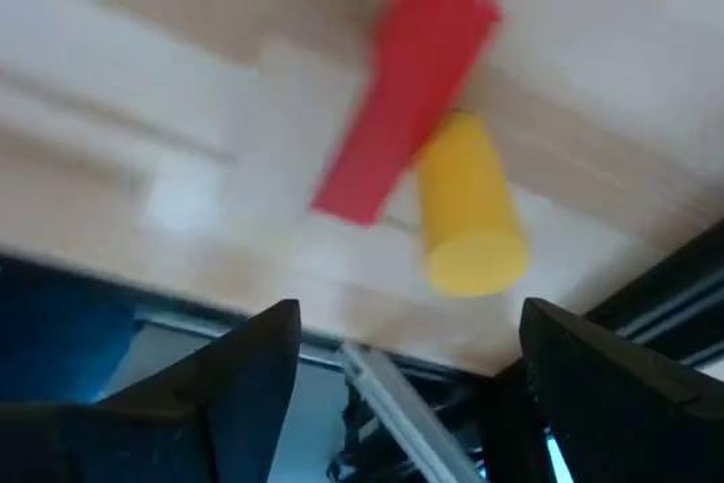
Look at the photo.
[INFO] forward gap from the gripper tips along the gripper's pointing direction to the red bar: 2.1 inches.
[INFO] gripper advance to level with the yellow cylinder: 1.0 inches.
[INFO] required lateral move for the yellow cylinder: Right.
